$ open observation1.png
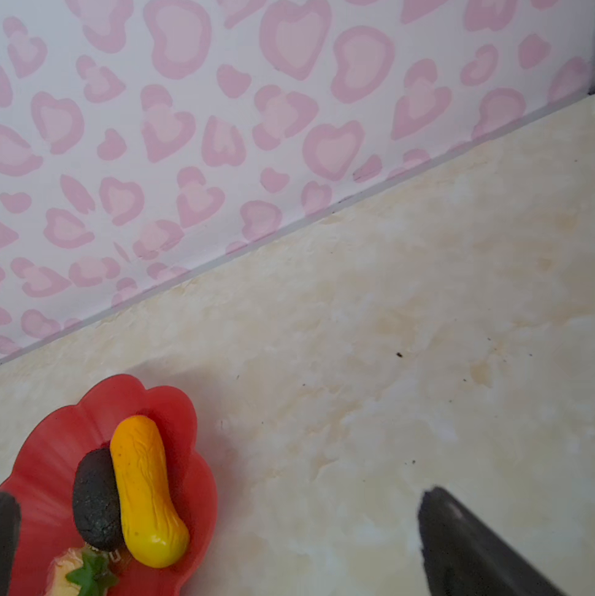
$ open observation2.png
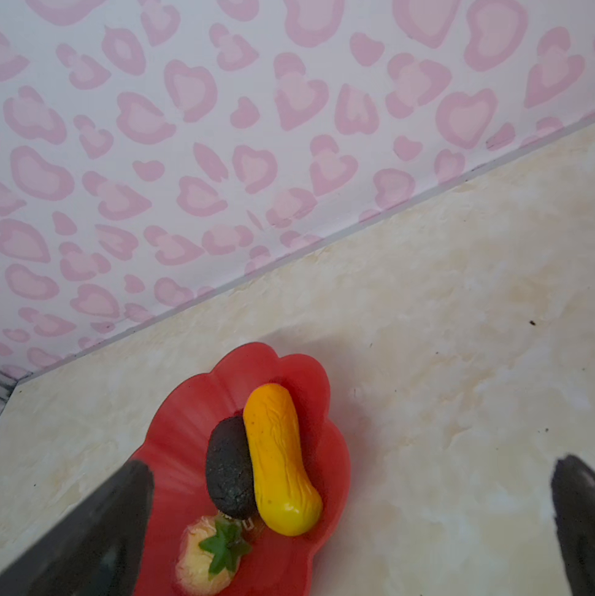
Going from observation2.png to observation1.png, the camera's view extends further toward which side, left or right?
right
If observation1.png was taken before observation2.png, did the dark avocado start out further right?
no
